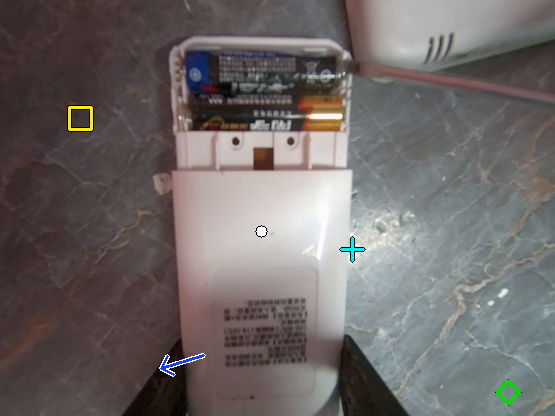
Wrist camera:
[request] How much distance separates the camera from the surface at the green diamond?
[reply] 117 mm
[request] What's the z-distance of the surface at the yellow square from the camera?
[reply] 79 mm
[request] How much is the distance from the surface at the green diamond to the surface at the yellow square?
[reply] 194 mm
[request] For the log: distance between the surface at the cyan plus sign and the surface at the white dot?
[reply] 40 mm
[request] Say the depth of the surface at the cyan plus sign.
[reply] 98 mm
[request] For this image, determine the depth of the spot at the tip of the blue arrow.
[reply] 77 mm
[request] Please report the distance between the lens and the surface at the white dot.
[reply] 75 mm
